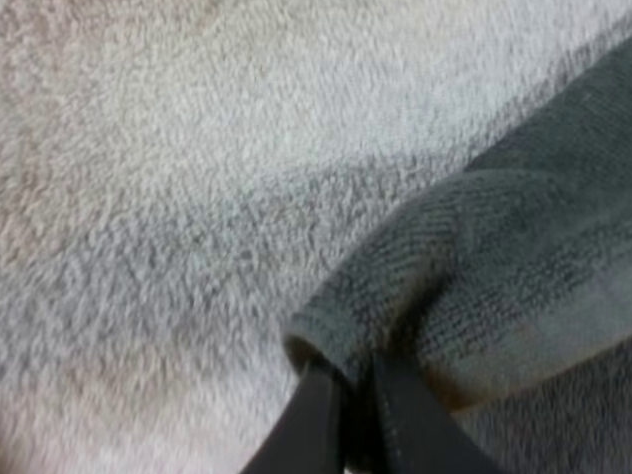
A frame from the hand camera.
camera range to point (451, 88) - 183 mm
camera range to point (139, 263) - 176 mm
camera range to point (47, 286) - 173 mm
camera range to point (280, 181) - 179 mm
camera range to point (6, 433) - 176 mm
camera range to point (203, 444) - 186 mm
